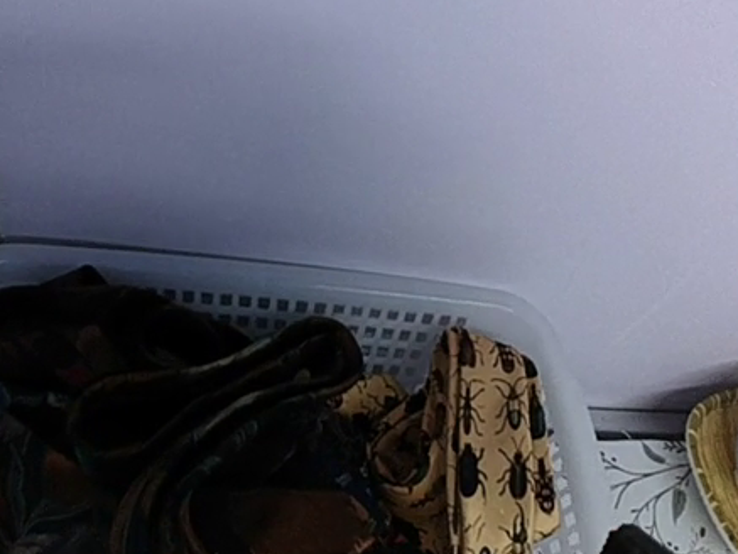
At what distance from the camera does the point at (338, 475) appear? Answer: Approximately 25.3 centimetres
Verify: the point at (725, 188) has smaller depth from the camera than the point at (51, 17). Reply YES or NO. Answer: NO
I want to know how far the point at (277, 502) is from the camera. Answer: Approximately 23.8 centimetres
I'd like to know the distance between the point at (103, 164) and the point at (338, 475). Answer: Approximately 18.8 centimetres
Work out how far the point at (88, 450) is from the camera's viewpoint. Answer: Approximately 21.8 centimetres
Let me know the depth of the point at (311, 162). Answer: Approximately 26.7 centimetres
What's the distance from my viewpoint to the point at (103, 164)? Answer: Approximately 26.1 centimetres
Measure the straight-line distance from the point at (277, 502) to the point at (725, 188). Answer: Approximately 28.4 centimetres
